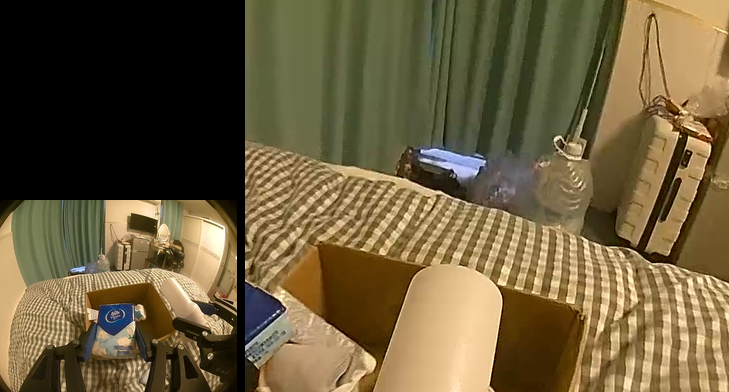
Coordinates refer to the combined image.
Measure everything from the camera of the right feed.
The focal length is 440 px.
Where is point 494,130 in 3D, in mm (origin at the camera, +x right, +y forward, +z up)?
(52, 2399, 360)

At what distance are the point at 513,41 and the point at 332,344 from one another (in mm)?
2131

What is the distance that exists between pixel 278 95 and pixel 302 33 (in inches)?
8.74

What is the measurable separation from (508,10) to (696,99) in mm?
1008

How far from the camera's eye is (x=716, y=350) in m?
0.353

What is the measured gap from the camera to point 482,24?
2.187 meters

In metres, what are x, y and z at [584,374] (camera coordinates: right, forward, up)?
(0.092, 0.361, -0.154)

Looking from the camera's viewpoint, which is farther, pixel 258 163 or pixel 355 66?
pixel 355 66

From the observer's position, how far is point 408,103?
2.165m

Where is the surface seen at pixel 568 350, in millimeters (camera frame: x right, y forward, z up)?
(61, 295, -107)

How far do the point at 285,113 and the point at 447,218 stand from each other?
943 millimetres

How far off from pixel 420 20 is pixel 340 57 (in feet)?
2.463

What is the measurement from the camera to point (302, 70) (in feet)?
4.207

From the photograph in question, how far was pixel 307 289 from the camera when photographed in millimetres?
321

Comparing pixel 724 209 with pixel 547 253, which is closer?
pixel 547 253

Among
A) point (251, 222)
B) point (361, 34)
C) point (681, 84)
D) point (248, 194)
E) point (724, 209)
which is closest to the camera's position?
point (251, 222)

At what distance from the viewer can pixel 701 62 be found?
6.261 ft

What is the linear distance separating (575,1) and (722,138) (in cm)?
95.9

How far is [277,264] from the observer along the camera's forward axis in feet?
1.339

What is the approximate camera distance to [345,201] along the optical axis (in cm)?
56.0

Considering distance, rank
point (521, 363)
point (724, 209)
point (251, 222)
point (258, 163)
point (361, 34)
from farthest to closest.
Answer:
point (724, 209), point (361, 34), point (258, 163), point (251, 222), point (521, 363)

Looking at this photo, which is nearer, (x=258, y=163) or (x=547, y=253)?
(x=547, y=253)

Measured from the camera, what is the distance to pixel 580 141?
2247 millimetres
